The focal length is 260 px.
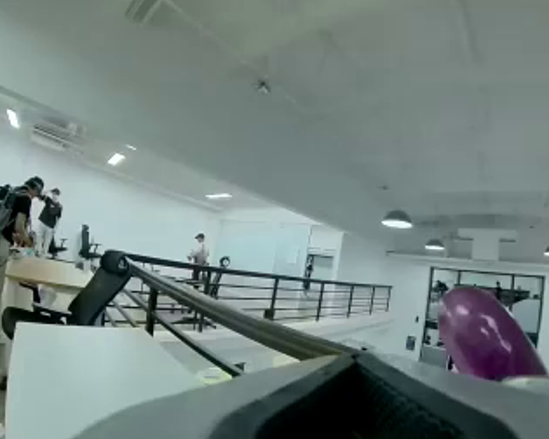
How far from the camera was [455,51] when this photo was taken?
2.137 metres

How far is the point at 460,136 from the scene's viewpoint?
329.5 centimetres

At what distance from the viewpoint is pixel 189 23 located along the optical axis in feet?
8.703

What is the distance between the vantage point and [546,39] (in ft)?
4.661

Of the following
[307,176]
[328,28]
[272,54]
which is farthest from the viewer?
[307,176]

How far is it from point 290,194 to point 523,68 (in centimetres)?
388.1

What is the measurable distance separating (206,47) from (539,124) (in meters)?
4.524

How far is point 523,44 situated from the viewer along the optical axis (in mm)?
1628

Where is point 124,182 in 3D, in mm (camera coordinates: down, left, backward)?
(-1058, 4278, -7477)

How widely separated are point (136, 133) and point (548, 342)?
10220 mm

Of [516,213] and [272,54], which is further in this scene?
[516,213]

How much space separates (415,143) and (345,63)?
190.1 cm

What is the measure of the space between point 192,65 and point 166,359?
3247 mm

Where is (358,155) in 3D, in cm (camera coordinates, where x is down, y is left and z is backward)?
(-124.0, -154.5, -477.7)

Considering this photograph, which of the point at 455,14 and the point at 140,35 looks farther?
the point at 140,35

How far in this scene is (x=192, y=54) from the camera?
10.014 ft

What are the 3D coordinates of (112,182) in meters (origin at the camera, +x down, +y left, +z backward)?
(-1.041, 4.548, -7.276)

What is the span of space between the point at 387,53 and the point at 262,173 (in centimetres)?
245.9

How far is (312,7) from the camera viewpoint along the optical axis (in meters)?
2.246

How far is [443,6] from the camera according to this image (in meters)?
1.761

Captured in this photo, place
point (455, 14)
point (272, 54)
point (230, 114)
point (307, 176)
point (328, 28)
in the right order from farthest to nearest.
point (307, 176), point (230, 114), point (272, 54), point (328, 28), point (455, 14)

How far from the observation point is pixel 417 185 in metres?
5.170

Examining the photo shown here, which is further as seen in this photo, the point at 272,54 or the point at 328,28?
the point at 272,54
